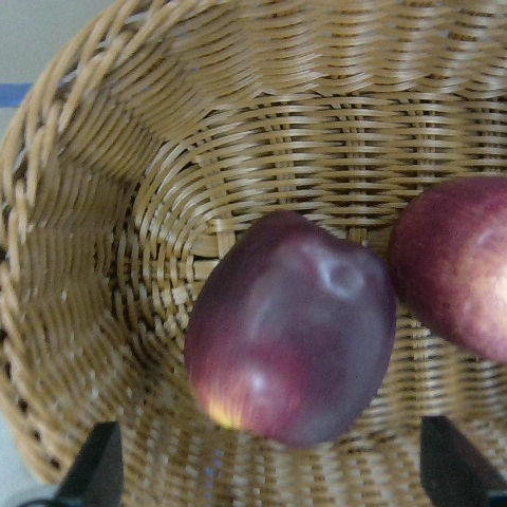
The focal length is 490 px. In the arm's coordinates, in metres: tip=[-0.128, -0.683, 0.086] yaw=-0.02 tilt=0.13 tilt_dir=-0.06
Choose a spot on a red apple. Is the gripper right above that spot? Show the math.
Red apple: pixel (479, 243)
Where the gripper would land: (265, 426)
Error right in the image ≈ 0.078 m
Error up in the image ≈ 0.059 m
Image right, in the arm's axes = (cos(yaw), sin(yaw)) = (cos(-0.02), sin(-0.02)) = (1.000, -0.020)
Image up, in the arm's axes = (-sin(yaw), cos(yaw)) = (0.020, 1.000)
Move = error right × image right + error up × image up = 0.078 × (1.000, -0.020) + 0.059 × (0.020, 1.000) = (0.079, 0.057) m
Target = tip + move = (-0.128, -0.683) + (0.079, 0.057) = (-0.049, -0.626) m
Distance to move = √(0.079² + 0.057²) = 0.097 m
Lined up (within 0.02 m)? 0.097 ≥ 0.02, so no
